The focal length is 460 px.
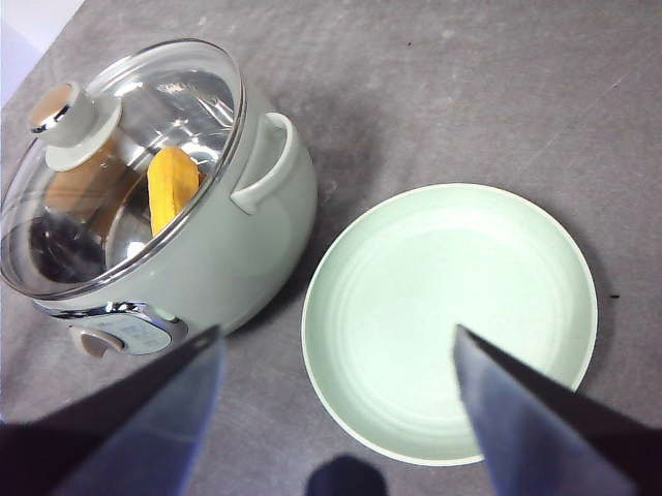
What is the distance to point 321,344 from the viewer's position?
0.352m

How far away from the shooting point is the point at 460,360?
125 millimetres

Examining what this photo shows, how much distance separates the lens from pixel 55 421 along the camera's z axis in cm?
7.9

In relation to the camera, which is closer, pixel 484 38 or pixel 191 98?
pixel 191 98

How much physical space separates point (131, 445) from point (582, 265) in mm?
282

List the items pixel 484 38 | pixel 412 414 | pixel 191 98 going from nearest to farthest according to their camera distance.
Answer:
pixel 412 414
pixel 191 98
pixel 484 38

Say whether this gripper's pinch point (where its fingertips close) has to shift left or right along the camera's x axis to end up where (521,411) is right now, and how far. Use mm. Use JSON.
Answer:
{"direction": "right", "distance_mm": 37}

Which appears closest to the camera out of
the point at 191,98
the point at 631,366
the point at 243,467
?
the point at 631,366

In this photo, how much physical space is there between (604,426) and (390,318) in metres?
0.273

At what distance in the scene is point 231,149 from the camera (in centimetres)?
31.1

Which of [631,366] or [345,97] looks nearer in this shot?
[631,366]

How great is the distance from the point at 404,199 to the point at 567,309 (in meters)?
0.141

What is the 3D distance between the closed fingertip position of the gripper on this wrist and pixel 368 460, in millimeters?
218

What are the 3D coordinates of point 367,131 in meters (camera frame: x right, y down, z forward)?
(0.028, -0.113, 0.458)

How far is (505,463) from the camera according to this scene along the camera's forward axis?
102 mm

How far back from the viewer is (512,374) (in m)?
0.100

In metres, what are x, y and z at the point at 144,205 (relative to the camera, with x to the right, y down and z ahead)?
(-0.192, -0.041, 0.459)

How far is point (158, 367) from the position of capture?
101 millimetres

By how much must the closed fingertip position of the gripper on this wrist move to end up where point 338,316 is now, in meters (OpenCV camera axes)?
(0.000, 0.029, 0.233)

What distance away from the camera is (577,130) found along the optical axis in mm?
364

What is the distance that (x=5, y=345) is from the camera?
1.764 feet

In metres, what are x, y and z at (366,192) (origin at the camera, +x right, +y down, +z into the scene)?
(0.025, -0.049, 0.424)

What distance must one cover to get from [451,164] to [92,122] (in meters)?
0.279

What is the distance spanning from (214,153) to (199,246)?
0.175 meters

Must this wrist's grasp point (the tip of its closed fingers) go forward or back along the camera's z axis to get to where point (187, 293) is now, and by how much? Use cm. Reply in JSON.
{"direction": "forward", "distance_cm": 18.8}

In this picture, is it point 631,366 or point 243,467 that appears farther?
point 243,467

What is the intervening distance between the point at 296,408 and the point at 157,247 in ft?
0.525
